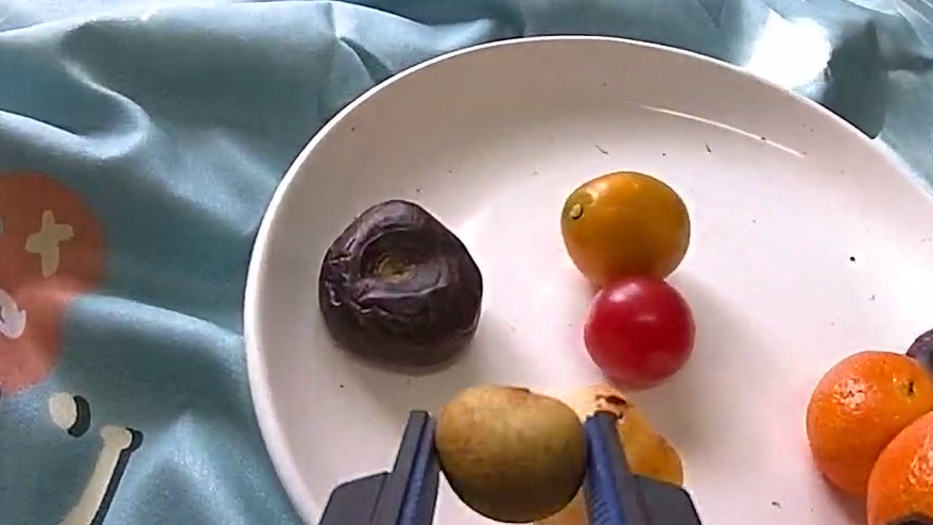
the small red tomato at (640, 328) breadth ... 0.030 meters
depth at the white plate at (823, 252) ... 0.236 meters
